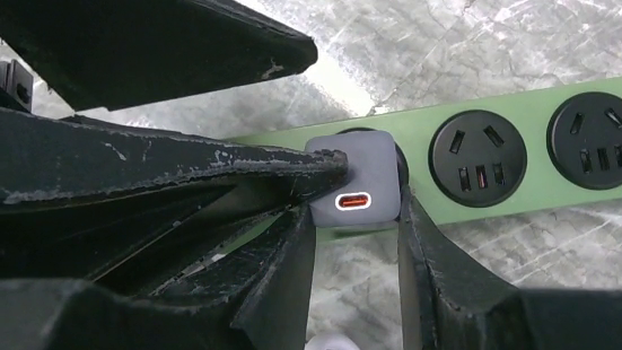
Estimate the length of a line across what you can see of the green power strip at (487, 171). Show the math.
Physical size ≈ 4.5 cm
Edge pixels: (476, 100), (494, 216)
Size in pixels = √((494 - 476)² + (216 - 100)²) = 117 px
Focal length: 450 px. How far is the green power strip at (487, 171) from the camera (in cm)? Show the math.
Depth = focal length · physical size / size in pixels = 450 · 4.5 / 117 = 17.3 cm
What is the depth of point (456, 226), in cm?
19.5
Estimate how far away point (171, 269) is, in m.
0.101
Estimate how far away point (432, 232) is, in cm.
10.7
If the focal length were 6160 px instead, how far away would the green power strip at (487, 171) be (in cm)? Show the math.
Depth = focal length · physical size / size in pixels = 6160 · 4.5 / 117 = 236.9 cm
